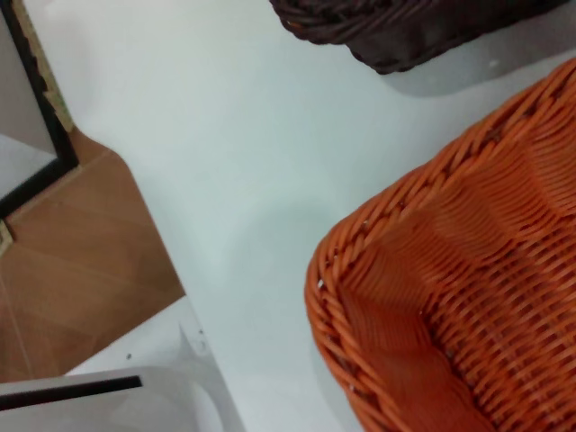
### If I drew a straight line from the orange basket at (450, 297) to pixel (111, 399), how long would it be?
It comes to 48.4 cm.

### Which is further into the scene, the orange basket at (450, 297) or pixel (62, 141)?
Pixel (62, 141) is the more distant one.

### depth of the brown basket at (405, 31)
Somewhere near 25.4 cm.

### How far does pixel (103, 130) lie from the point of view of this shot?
It's about 38.1 cm away.

